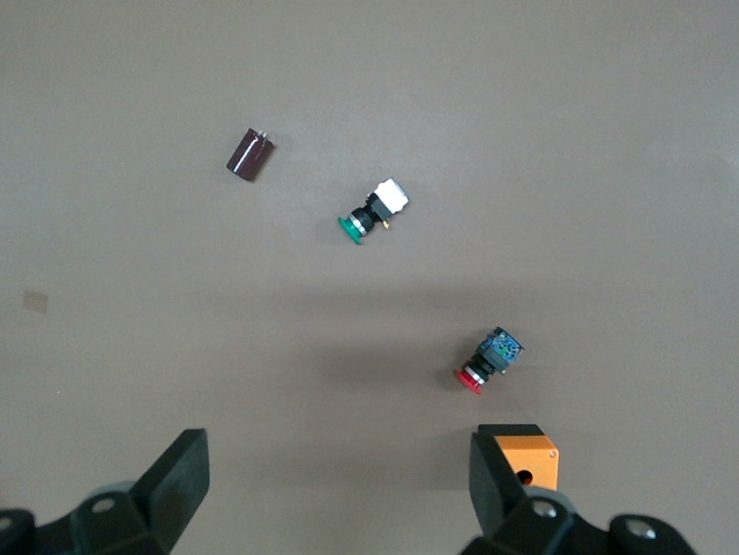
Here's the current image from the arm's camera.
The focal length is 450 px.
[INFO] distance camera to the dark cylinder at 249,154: 19.2 in.
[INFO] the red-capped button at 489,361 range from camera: 20.5 in.
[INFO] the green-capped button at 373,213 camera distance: 19.6 in.
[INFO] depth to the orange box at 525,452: 19.5 in.
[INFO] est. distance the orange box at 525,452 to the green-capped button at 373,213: 12.5 in.
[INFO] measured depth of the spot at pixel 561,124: 20.0 in.
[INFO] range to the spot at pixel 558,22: 19.4 in.
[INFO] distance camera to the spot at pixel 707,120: 19.9 in.
